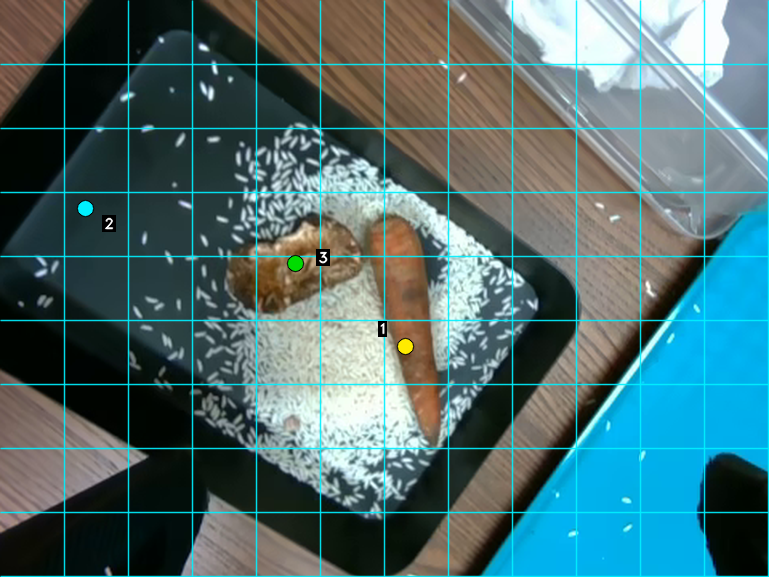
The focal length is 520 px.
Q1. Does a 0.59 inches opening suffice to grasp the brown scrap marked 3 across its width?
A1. No.

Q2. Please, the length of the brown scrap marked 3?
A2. Probably 2.6 inches.

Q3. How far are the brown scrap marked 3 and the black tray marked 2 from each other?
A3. It's about 4.4 inches.

